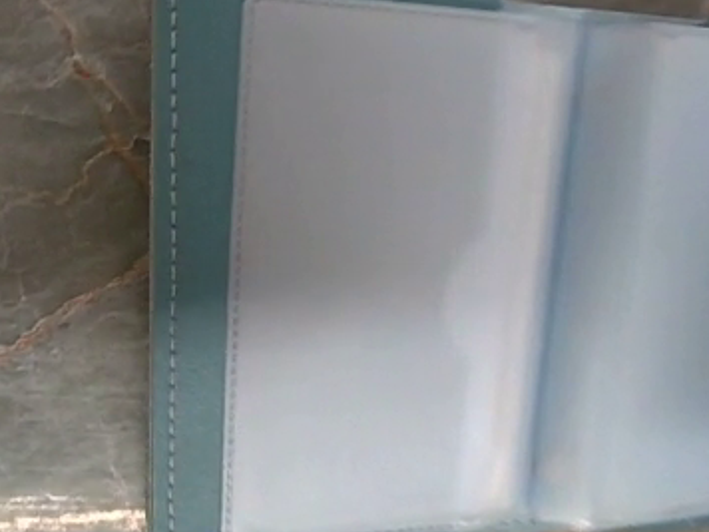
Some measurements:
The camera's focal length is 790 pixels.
The card holder @ [528, 267] is how far from the camera? Give it in centimeters. Number only. Answer: 14.4
The surface at [604, 180] is how far from the camera? Give it in centimeters. Number only. Answer: 14.5
Estimate how far from the lens the surface at [14, 483] is. Give it in centimeters. Number only. Answer: 13.4
